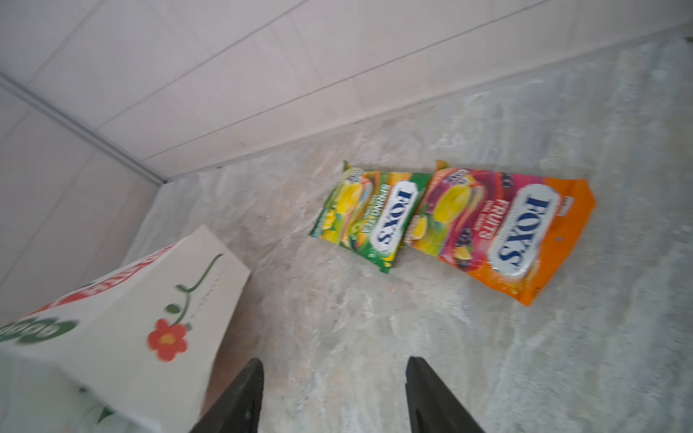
### Depth of the surface at (406, 215) minus depth of the orange-pink packet located at (502, 232)? Reply in plain English.
Something like 0.06 m.

### Where along the depth axis is the surface at (214, 193), counting from the camera? Reply in plain English.
The depth is 0.62 m.

### How far does the surface at (567, 107) lie from the point of view of this shot? Reply in plain English.
Around 0.32 m.

### What is the distance between the camera and the surface at (497, 345)? Reply in plain English.
The depth is 0.25 m.

### What's the camera's distance to the surface at (327, 53)? Reply in plain English.
Maybe 0.41 m.

### Could you estimate how far the surface at (337, 402) is from the camera? Reply in plain English.
Maybe 0.29 m.

### Depth to the surface at (497, 297), please. Reply in plain English.
I'd say 0.26 m.

### Roughly how far is the surface at (497, 345) from the orange-pink packet located at (502, 232) in the actual scene? Reply in plain English.
Straight line: 0.11 m.

